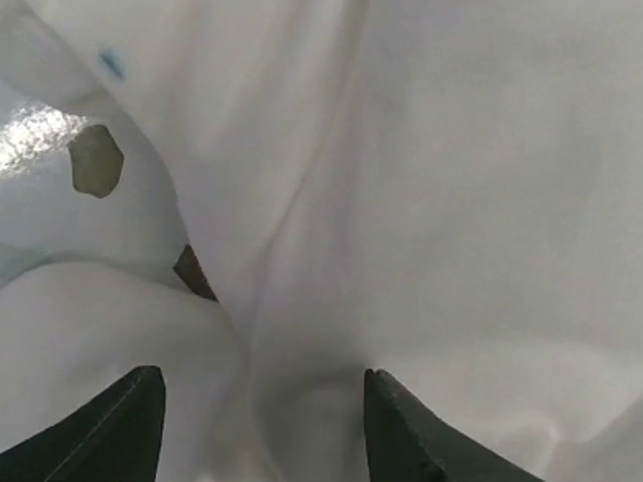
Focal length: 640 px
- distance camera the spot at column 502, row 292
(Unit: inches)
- 6.3 in
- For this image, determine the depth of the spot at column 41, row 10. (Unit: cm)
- 15.0 cm
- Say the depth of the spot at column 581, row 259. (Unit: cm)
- 16.1 cm
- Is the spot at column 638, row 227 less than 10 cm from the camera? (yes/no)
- No
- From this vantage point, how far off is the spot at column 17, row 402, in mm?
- 180 mm
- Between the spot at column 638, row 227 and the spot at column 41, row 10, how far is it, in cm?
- 15.4 cm
